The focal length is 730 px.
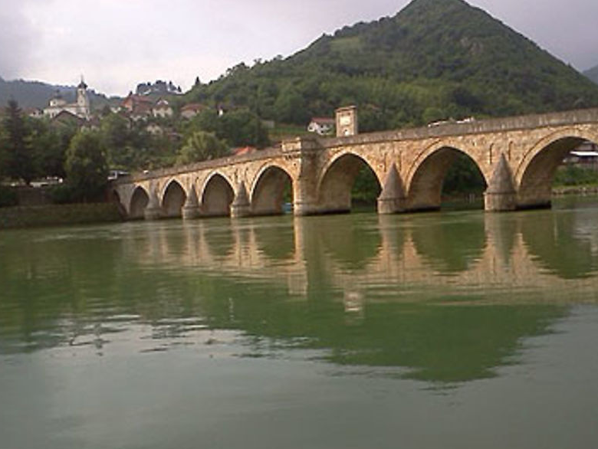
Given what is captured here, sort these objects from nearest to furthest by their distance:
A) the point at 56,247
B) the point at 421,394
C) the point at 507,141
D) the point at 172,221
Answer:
the point at 421,394, the point at 56,247, the point at 507,141, the point at 172,221

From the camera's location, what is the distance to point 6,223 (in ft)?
186

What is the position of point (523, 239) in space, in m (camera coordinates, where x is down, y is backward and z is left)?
(0.36, -17.57, -5.41)

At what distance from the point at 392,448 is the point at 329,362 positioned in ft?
7.02

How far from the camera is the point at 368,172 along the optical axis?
62494 millimetres

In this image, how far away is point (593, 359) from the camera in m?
5.94

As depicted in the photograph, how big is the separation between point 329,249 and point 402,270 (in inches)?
224

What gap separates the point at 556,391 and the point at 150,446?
283cm

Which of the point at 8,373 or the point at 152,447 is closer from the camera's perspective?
the point at 152,447

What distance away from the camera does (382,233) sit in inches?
917

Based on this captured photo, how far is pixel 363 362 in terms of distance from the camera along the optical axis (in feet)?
20.8

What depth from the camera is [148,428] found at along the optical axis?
16.2 feet

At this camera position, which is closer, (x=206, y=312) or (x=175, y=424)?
(x=175, y=424)

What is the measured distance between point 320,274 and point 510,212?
2107 centimetres

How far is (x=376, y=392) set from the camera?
5.39 meters

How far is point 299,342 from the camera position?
7340 mm

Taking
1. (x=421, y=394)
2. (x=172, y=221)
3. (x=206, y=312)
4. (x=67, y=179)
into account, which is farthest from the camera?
(x=67, y=179)

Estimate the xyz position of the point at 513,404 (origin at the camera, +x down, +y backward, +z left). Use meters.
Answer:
(1.22, -4.94, -1.46)

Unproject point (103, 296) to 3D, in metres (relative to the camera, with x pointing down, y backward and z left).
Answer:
(1.17, -11.97, 3.21)

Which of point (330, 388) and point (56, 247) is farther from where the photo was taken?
point (56, 247)

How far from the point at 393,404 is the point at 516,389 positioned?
934 millimetres

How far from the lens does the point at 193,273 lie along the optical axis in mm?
14371

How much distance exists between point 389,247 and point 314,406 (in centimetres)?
1276
